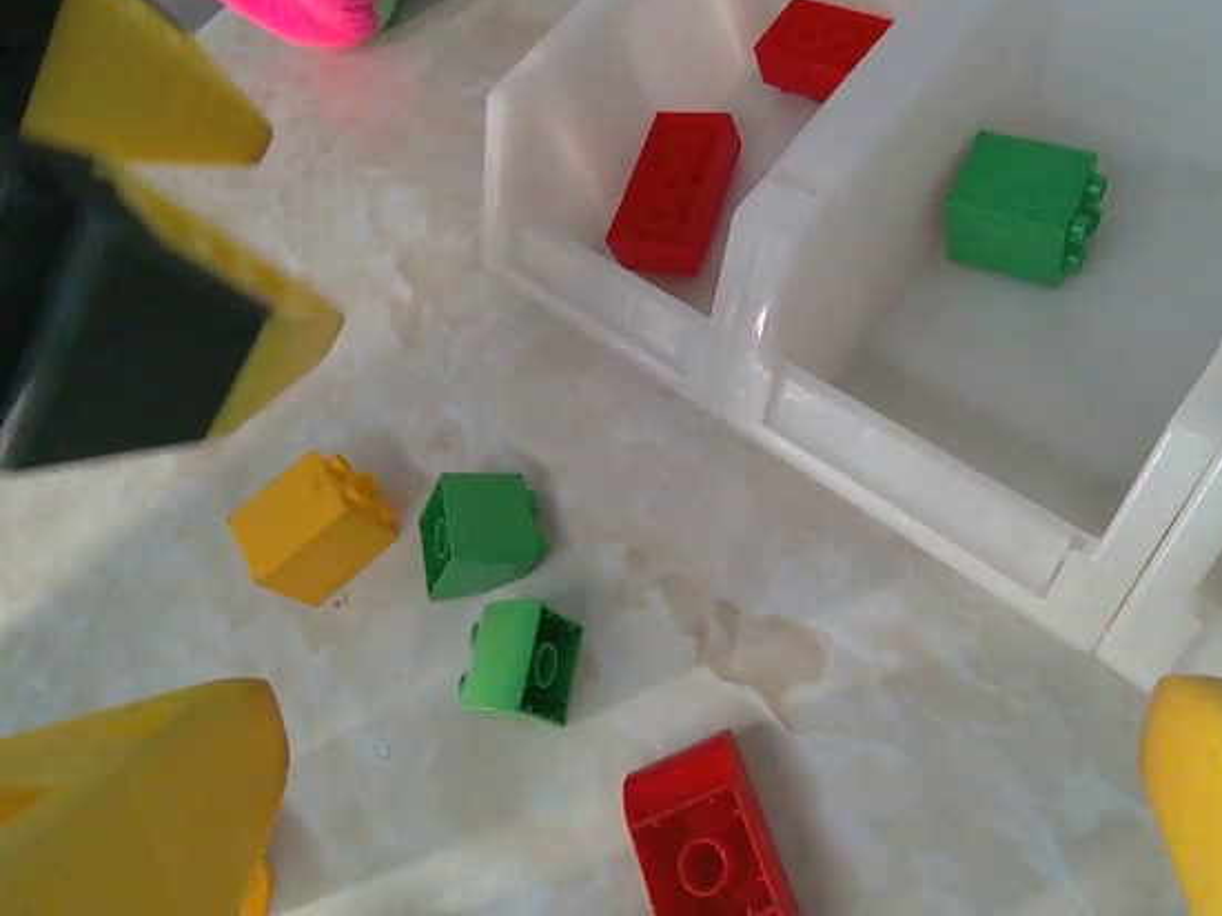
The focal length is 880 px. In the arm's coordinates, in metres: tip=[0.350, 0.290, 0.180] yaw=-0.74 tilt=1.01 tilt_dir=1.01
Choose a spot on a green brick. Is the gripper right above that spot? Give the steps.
Green brick: pixel (1023, 200)
Going straight down, the gripper lands at: (888, 833)
Gap right in the image ≈ 0.064 m
Gap up in the image ≈ 0.171 m
Image right, in the arm's axes = (cos(yaw), sin(yaw)) = (cos(-0.74), sin(-0.74)) = (0.738, -0.674)
Image up, in the arm's axes = (-sin(yaw), cos(yaw)) = (0.674, 0.738)
Move = gap right * image right + gap up * image up = 0.064 * (0.738, -0.674) + 0.171 * (0.674, 0.738) = (0.162, 0.083) m
New position = tip + move = (0.350, 0.290) + (0.162, 0.083) = (0.512, 0.373) m
Length of the move = sqrt(0.162^2 + 0.083^2) = 0.182 m
Lined up (within 0.02 m)? 0.182 >= 0.02, so no
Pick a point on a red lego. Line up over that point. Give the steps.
Red lego: pixel (706, 855)
Going straight down, the gripper lands at: (888, 833)
Gap right in the image ≈ -0.046 m
Gap up in the image ≈ -0.005 m
Image right, in the arm's axes = (cos(yaw), sin(yaw)) = (cos(-0.74), sin(-0.74)) = (0.738, -0.674)
Image up, in the arm's axes = (-sin(yaw), cos(yaw)) = (0.674, 0.738)
Move = gap right * image right + gap up * image up = -0.046 * (0.738, -0.674) + (-0.005) * (0.674, 0.738) = (-0.037, 0.027) m
New position = tip + move = (0.350, 0.290) + (-0.037, 0.027) = (0.313, 0.317) m
Length of the move = sqrt((-0.037)^2 + 0.027^2) = 0.046 m
Lined up already (within 0.02 m)? 0.046 >= 0.02, so no
